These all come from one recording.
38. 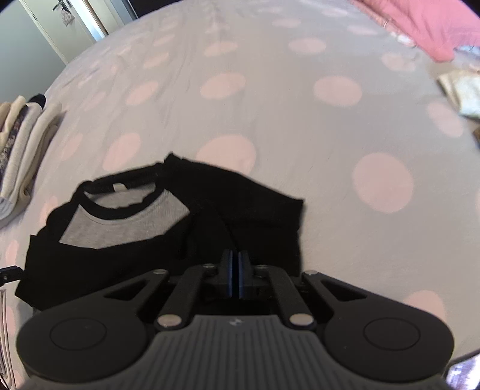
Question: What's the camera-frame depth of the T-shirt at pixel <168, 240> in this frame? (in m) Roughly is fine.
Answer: 0.19

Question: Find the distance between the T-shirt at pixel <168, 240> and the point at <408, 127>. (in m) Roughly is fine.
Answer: 0.31

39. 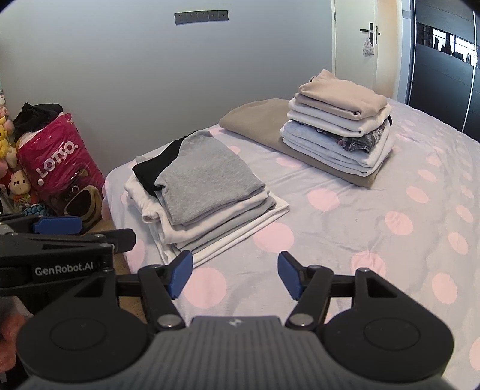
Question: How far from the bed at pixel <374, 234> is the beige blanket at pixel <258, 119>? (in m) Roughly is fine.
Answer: 0.47

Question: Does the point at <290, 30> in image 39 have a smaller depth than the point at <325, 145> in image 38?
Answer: No

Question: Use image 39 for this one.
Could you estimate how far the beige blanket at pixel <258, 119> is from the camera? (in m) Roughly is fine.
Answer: 0.66

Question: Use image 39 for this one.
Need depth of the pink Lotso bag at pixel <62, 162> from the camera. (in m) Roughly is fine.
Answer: 0.94

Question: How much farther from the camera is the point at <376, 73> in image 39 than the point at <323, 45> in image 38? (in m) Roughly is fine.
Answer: 1.27

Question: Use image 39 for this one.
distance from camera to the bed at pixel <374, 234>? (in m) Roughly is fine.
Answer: 0.36

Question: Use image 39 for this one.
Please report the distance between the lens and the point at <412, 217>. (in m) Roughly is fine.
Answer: 0.38

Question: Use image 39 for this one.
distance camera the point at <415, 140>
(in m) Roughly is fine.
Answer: 0.64

